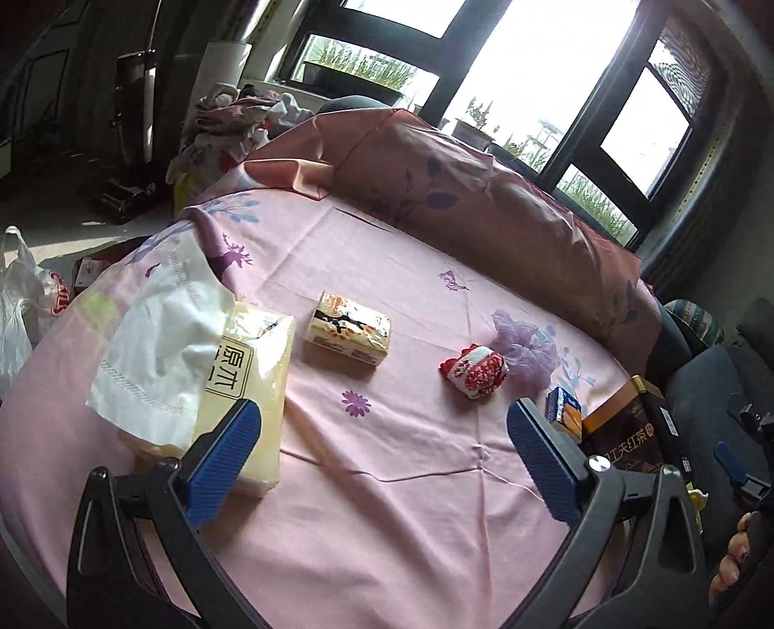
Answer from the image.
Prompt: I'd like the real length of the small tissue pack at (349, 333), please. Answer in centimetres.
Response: 7.4 cm

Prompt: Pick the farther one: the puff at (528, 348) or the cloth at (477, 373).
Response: the puff

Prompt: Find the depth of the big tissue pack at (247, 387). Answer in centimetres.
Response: 14.7 cm

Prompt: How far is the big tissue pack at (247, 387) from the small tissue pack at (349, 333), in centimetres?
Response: 12.1 cm

